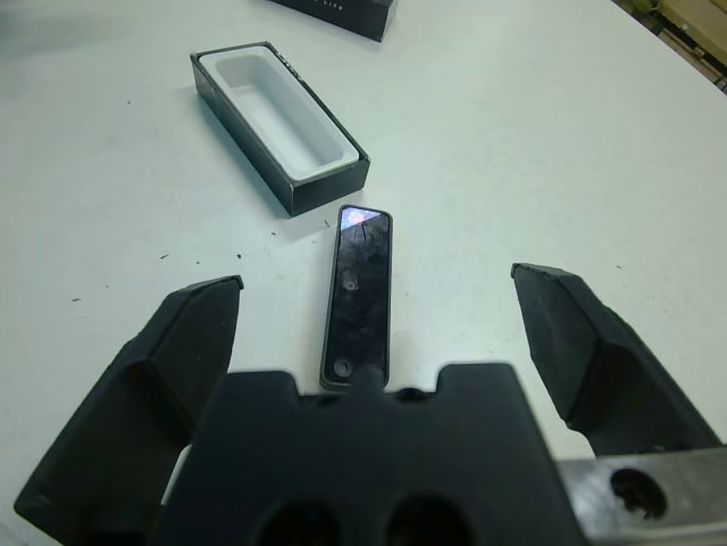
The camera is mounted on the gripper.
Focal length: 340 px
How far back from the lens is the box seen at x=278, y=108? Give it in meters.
~0.202 meters
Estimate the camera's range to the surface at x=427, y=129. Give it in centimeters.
~23.4 centimeters
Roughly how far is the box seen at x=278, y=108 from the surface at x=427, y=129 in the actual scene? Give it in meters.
~0.100 meters
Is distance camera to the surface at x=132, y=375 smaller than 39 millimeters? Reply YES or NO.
NO
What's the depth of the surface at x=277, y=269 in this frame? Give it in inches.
~6.4 inches
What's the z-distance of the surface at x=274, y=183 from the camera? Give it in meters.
~0.173 meters
